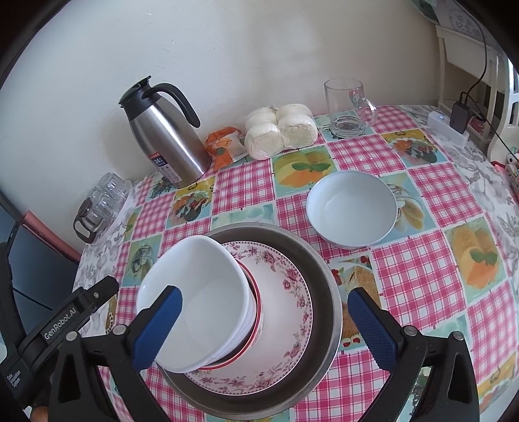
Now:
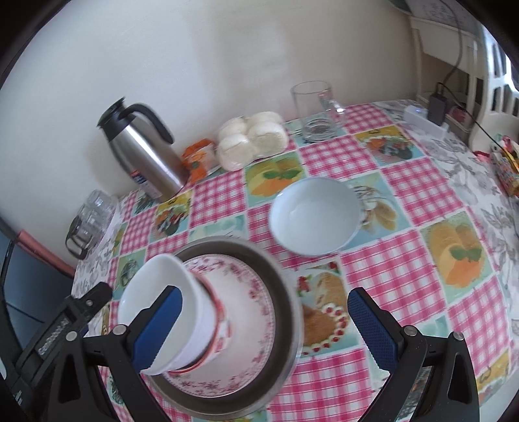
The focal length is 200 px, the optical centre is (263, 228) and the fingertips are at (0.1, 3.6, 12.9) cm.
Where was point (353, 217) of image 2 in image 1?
[390, 213]
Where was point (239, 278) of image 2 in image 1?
[272, 267]
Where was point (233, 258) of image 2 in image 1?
[266, 246]
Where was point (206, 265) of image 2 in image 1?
[235, 252]
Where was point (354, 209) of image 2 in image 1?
[390, 205]
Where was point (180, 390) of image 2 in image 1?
[200, 386]
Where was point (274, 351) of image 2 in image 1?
[310, 345]
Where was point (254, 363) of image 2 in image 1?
[288, 357]
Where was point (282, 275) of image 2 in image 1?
[321, 264]
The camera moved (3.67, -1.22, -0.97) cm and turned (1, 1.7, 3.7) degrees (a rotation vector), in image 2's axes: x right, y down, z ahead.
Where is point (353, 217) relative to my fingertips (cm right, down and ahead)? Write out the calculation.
Match in image 1: (390, 213)
Lens distortion: too large to triangulate
Depth ≈ 22.4 cm
Right of the camera ≈ 11.0 cm
Down from the camera ≈ -1.3 cm
From the fingertips = (right, down, depth) - fingertips = (11.0, -1.3, 22.4) - (0.1, 3.6, 12.9) = (10.9, -4.9, 9.5) cm
Between the fingers? no
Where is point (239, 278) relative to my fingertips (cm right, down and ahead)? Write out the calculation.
Match in image 1: (272, 267)
Lens distortion: small
With the camera's turn undone = (272, 267) rotated by (-1, -1.7, -3.7) degrees = (269, 270)
Shift in x = 269 - 239 = 30 px
Pixels from centre = 269 - 263 = 6 px
Depth = (focal length × move right - pixels from centre × move ahead) / shift = (200 × 3.67 - 6 × (-0.97)) / 30 = (734 - (-5.82)) / 30 = 739.82 / 30 = 24.7 cm
Right of the camera = (x - centre x) × depth / focal length = (239 - 263) × 24.7 / 200 = -3.0 cm
Down from the camera = (y - centre y) × depth / focal length = (278 - 228) × 24.7 / 200 = 6.2 cm
From the fingertips = (right, down, depth) - fingertips = (-3.0, 6.2, 24.7) - (0.1, 3.6, 12.9) = (-3.1, 2.6, 11.8) cm
Between the fingers? no
